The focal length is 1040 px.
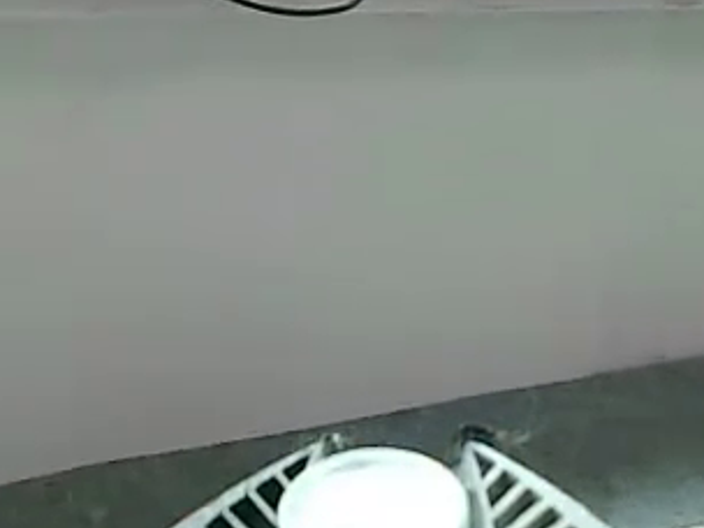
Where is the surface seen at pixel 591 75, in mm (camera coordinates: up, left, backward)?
(93, -119, -524)

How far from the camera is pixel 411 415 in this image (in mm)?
581

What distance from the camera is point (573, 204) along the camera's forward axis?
1.847 feet

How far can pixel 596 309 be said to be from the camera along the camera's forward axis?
61.0 centimetres

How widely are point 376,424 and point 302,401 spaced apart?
47mm

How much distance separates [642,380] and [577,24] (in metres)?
0.241

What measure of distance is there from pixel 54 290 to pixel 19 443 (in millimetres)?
84

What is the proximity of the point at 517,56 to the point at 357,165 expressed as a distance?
9.1cm

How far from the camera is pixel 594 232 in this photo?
57.9 cm

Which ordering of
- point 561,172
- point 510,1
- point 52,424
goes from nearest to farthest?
point 510,1 < point 52,424 < point 561,172

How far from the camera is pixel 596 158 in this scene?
0.553m

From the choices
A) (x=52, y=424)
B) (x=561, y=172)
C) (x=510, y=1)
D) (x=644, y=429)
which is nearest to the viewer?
(x=510, y=1)

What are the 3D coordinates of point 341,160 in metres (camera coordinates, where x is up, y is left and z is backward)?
(0.048, 0.005, -0.490)

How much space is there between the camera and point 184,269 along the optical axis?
0.485 meters

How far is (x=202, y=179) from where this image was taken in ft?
1.527

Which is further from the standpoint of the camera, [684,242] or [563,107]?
[684,242]

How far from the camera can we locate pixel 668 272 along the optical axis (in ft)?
2.032

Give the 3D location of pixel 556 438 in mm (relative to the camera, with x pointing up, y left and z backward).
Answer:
(-98, -115, -579)

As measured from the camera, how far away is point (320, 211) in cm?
49.9

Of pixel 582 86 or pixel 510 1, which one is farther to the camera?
pixel 582 86

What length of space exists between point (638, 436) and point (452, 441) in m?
0.110

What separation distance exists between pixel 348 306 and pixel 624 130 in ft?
0.563

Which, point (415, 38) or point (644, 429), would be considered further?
point (644, 429)
